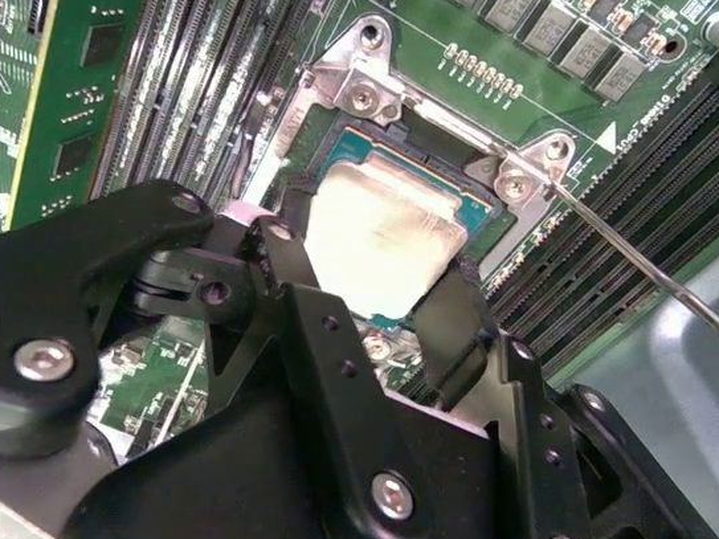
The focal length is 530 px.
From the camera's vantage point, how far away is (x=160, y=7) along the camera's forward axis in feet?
0.390

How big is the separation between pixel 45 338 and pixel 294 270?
4.8 cm

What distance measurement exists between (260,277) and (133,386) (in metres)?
0.132

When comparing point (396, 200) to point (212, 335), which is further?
point (396, 200)

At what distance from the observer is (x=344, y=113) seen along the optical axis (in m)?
0.131

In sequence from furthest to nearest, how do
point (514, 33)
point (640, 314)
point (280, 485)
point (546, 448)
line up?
point (640, 314) → point (514, 33) → point (546, 448) → point (280, 485)

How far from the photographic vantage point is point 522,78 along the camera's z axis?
128 mm

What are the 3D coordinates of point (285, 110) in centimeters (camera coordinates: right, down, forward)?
(-1.9, -4.1, 13.4)

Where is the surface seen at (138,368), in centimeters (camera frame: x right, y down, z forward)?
(-8.4, 3.8, 19.7)

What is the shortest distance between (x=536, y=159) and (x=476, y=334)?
50mm

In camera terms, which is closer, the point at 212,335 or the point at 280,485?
the point at 280,485

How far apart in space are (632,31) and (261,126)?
0.298ft

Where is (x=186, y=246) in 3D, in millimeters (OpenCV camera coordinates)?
(-32, -4, 96)

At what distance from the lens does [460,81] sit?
0.129 metres

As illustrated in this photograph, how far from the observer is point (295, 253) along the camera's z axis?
10.7 cm

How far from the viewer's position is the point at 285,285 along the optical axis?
0.091 metres

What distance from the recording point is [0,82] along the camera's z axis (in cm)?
13.4

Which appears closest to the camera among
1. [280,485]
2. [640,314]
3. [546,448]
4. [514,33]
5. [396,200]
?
[280,485]

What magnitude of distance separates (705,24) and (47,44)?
0.456ft

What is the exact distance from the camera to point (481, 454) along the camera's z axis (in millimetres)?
88

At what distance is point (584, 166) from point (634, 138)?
0.044 feet

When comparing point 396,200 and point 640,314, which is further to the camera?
point 640,314

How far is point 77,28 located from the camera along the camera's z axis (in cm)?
10.1
